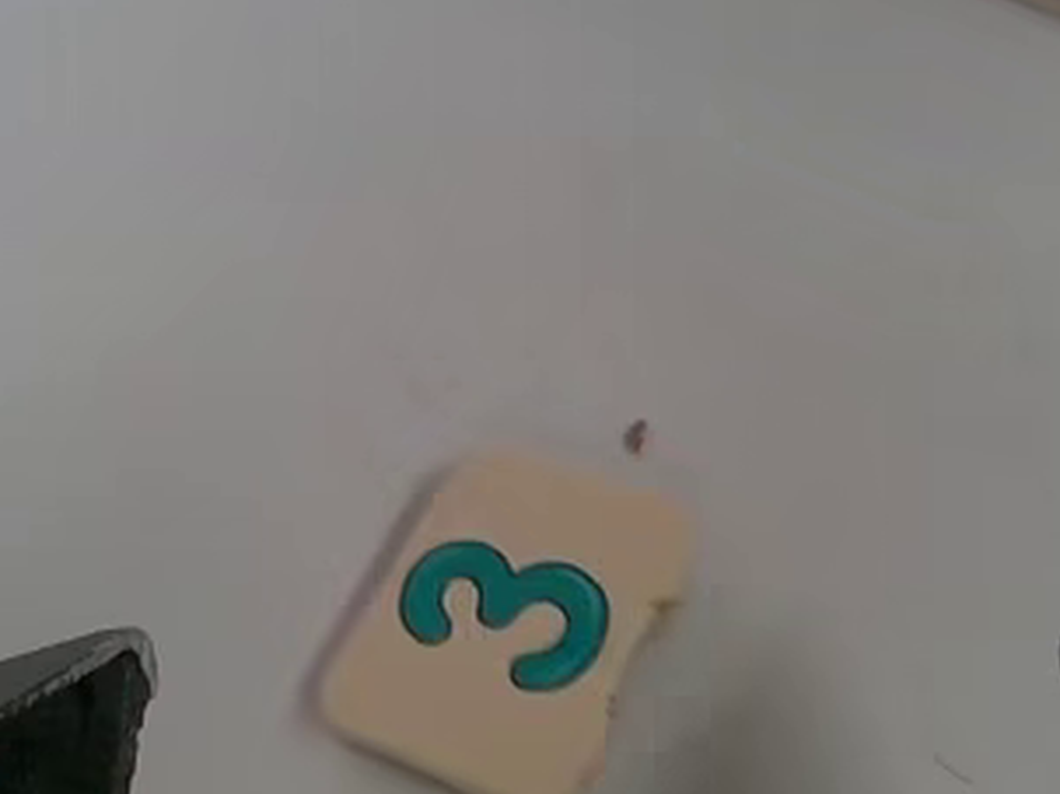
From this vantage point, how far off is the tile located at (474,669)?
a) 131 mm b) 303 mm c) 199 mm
a) 131 mm
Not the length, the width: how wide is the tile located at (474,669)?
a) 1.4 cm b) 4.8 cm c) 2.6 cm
c) 2.6 cm
